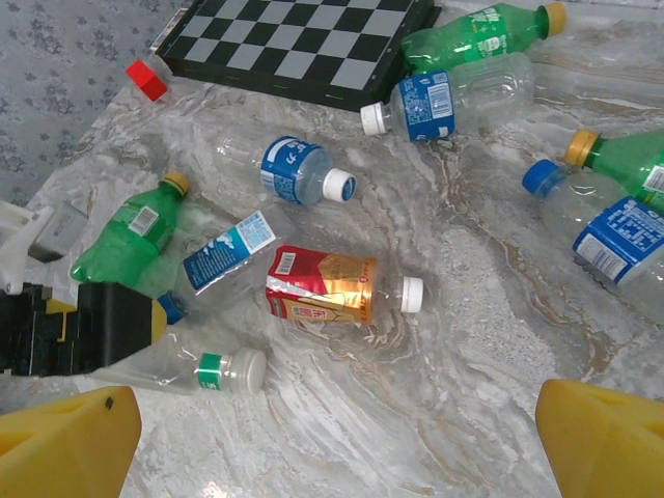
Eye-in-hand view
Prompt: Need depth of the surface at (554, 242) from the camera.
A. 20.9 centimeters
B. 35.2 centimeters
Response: B

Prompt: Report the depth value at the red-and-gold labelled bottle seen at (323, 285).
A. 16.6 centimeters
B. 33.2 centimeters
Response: B

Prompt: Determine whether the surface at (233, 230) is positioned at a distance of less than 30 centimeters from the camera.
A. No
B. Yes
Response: A

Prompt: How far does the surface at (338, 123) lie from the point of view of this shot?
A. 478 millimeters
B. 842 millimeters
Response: A

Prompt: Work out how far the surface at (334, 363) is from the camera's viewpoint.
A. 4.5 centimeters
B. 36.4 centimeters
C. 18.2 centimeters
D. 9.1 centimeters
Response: B

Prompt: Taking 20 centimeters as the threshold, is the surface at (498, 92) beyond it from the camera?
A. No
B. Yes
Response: B

